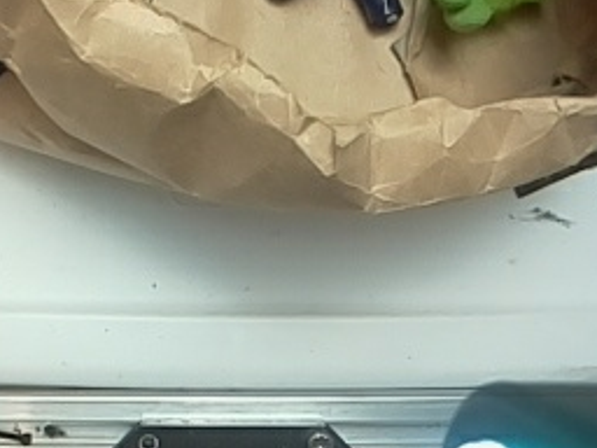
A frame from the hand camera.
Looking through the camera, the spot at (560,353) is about 11.8 inches away.
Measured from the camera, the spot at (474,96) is 11.2 inches away.
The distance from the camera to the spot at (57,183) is 10.4 inches.
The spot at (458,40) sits 11.2 inches from the camera.
